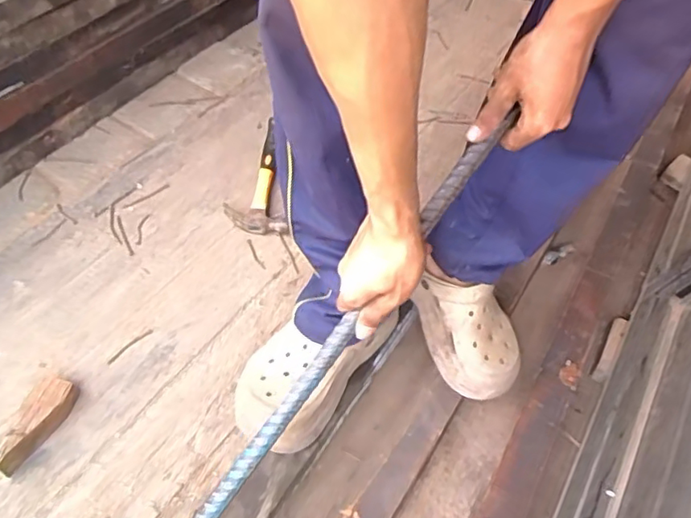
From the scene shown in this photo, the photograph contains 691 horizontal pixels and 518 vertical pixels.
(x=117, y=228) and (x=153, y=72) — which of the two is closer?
(x=117, y=228)

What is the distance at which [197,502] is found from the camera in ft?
2.422

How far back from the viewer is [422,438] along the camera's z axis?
2.514 ft

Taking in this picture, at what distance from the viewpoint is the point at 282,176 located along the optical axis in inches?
24.86

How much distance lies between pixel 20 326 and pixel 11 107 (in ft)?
1.321

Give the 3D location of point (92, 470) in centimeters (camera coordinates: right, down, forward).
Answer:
(-33.1, 27.6, 75.3)

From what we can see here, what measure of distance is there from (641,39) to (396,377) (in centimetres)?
55.2

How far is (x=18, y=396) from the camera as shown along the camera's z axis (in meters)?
0.805

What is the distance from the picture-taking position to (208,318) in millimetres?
924

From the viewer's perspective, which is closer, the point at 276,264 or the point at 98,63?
the point at 276,264

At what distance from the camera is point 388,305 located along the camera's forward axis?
0.509m

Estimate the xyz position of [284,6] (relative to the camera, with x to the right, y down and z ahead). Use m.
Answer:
(-0.049, -0.203, 0.463)

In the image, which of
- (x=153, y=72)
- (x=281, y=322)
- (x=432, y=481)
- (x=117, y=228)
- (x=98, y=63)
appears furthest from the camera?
(x=153, y=72)

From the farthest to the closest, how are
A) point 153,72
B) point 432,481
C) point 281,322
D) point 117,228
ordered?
point 153,72 → point 117,228 → point 281,322 → point 432,481

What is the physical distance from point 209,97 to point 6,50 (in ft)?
1.483

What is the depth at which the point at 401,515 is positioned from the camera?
29.08 inches

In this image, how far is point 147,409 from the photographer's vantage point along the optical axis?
81.8 cm

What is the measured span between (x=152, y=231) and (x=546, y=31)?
2.548 feet

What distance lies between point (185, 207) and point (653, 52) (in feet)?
2.679

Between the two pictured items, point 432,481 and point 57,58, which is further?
point 57,58

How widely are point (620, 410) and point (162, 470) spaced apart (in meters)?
0.603

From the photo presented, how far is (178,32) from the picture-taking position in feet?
4.366

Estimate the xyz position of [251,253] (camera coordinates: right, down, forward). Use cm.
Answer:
(-16.6, -0.9, 102.0)
